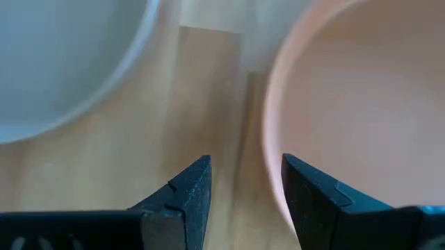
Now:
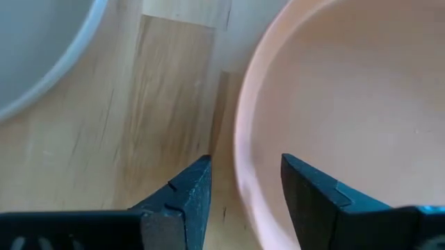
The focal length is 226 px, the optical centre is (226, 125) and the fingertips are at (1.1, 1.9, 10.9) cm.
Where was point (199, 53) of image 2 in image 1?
[228, 57]
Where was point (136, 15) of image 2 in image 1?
[174, 27]
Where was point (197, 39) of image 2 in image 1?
[226, 45]
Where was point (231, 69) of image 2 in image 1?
[257, 70]
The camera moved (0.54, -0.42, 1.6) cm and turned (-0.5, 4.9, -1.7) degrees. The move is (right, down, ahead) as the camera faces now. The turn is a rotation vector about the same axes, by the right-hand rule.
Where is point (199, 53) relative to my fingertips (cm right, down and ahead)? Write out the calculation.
Same point in image 1: (228, 57)
Lens distortion: small
Corrected for the turn = (228, 57) rotated by (0.5, -4.9, 1.7) degrees = (211, 54)
Shift in x = 211 - 199 = 12 px
Pixels from centre = 211 - 226 = -15 px
Depth = (focal length * move right - pixels from centre * move ahead) / shift = (226 * 0.54 - (-15) * 1.6) / 12 = (122.04 - (-24)) / 12 = 146.04 / 12 = 12.2 cm
Right of the camera = (x - centre x) * depth / focal length = (199 - 226) * 12.2 / 226 = -1.5 cm
Down from the camera = (y - centre y) * depth / focal length = (53 - 125) * 12.2 / 226 = -3.9 cm
Offset = (right, down, depth) - fingertips = (-1.5, -3.9, 12.2) - (1.1, 1.9, 10.9) = (-2.6, -5.8, 1.3) cm
Between the fingers? no
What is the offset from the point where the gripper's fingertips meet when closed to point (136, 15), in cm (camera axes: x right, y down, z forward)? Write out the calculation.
Same point in image 1: (174, 27)
Lens distortion: small
Corrected for the turn = (174, 27) rotated by (0.5, -4.9, 1.7) degrees = (156, 20)
Shift in x = 156 - 136 = 20 px
Pixels from centre = 156 - 226 = -70 px
Depth = (focal length * move right - pixels from centre * move ahead) / shift = (226 * 0.54 - (-70) * 1.6) / 20 = (122.04 - (-112)) / 20 = 234.04 / 20 = 11.7 cm
Right of the camera = (x - centre x) * depth / focal length = (136 - 226) * 11.7 / 226 = -4.7 cm
Down from the camera = (y - centre y) * depth / focal length = (15 - 125) * 11.7 / 226 = -5.7 cm
Offset = (right, down, depth) - fingertips = (-4.7, -5.7, 11.7) - (1.1, 1.9, 10.9) = (-5.8, -7.6, 0.8) cm
Between the fingers? no
